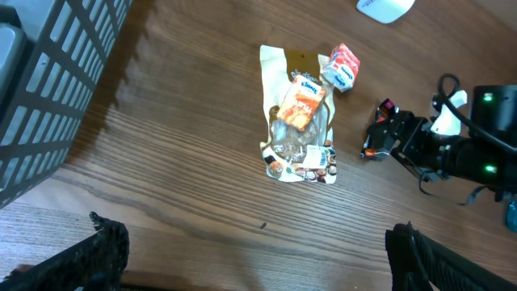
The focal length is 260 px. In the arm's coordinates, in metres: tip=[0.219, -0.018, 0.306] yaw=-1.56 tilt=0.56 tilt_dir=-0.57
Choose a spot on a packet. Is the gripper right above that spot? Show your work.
Packet: at (299, 153)
Going straight down, the gripper lands at: (190, 168)
Error right in the picture ≈ 0.172 m
Error up in the picture ≈ 0.024 m
Picture right, in the arm's axes = (cos(yaw), sin(yaw)) = (cos(-1.56), sin(-1.56)) = (0.011, -1.000)
Picture up, in the arm's axes = (-sin(yaw), cos(yaw)) = (1.000, 0.011)
Move = error right × picture right + error up × picture up = 0.172 × (0.011, -1.000) + 0.024 × (1.000, 0.011) = (0.026, -0.172) m
New position = tip + move = (0.219, -0.018) + (0.026, -0.172) = (0.245, -0.190) m
Distance to move = √(0.026² + (-0.172)²) = 0.174 m
Lined up (within 0.02 m)? 0.174 ≥ 0.02, so no
